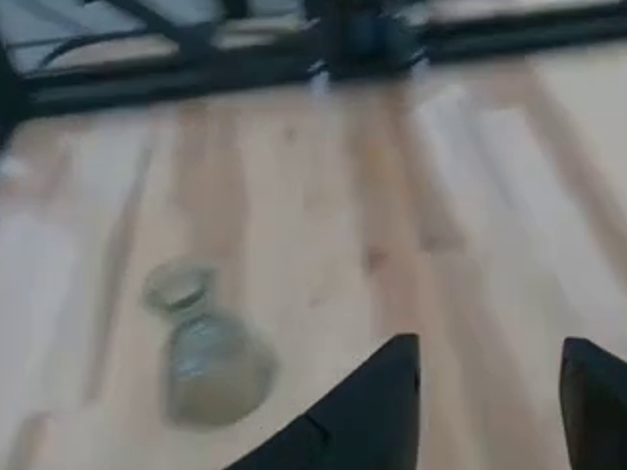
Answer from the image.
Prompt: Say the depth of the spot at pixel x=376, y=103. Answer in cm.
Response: 65.3

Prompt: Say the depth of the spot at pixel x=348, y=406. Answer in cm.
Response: 7.8

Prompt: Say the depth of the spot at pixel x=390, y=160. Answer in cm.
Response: 57.4

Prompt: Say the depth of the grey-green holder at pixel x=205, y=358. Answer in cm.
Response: 39.7

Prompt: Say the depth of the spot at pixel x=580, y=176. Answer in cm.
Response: 51.8

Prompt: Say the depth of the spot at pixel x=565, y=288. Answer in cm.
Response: 42.7

